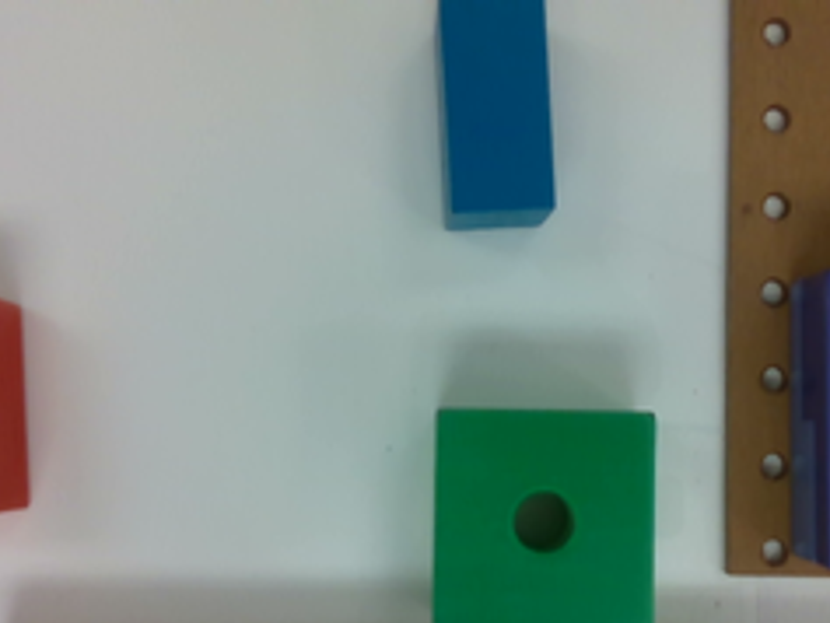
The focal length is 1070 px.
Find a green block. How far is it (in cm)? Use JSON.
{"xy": [544, 491], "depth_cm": 29.1}
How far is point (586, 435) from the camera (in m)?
0.288
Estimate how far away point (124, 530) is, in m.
0.317
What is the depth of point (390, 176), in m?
0.317
